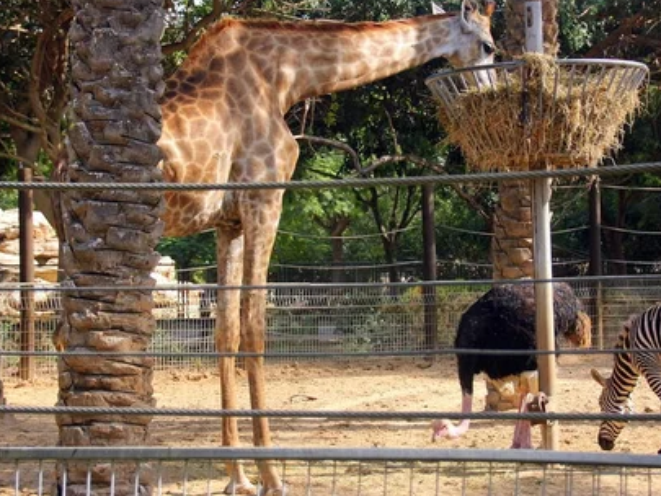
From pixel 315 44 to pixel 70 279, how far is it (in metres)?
3.00

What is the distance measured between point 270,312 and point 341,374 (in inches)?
45.7

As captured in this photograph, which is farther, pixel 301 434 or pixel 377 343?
pixel 377 343

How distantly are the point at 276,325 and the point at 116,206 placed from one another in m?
8.33

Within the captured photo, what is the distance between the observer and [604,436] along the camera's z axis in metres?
7.52

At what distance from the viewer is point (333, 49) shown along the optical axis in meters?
7.69

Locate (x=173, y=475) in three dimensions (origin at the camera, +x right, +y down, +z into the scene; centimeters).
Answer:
(-99, 144, 708)

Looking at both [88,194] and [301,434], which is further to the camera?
[301,434]

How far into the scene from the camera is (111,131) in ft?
17.3

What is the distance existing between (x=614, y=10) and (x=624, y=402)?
29.7ft

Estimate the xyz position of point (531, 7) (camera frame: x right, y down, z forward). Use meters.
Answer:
(1.27, -1.53, 7.01)

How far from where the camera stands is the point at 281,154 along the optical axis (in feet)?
23.4

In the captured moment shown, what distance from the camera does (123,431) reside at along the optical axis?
5.35 meters

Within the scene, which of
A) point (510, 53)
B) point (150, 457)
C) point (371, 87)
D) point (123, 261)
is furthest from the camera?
point (371, 87)

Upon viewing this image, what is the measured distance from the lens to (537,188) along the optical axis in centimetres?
689

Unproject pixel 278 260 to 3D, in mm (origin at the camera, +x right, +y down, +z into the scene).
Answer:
(-1200, 282, 25697)

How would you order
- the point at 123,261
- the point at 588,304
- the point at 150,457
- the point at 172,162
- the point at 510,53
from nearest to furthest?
the point at 150,457 → the point at 123,261 → the point at 172,162 → the point at 510,53 → the point at 588,304

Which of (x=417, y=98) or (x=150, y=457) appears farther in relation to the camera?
(x=417, y=98)

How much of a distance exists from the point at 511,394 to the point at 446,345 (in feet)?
16.0

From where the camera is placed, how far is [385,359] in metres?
14.4

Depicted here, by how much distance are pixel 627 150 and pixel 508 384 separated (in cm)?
969

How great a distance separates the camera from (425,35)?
8066mm

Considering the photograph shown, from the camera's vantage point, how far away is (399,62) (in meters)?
7.95
